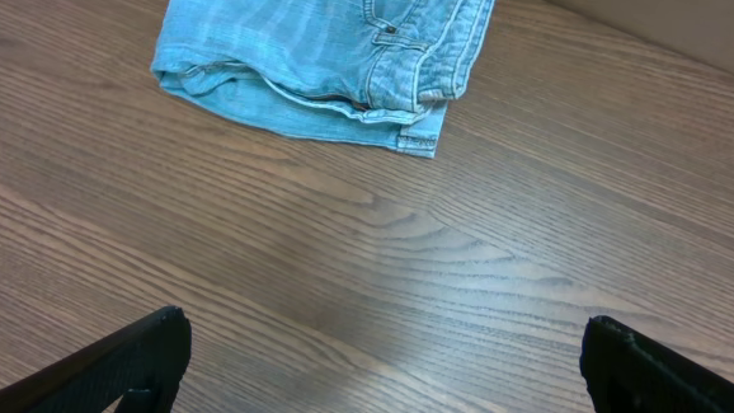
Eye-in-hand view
1. Is the jeans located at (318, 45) leftward or rightward of the gripper?
left
2. In the image seen by the wrist camera, must the arm shift upward or downward to aim at the jeans?
up
3. Depth of the jeans from the viewer?
337 millimetres
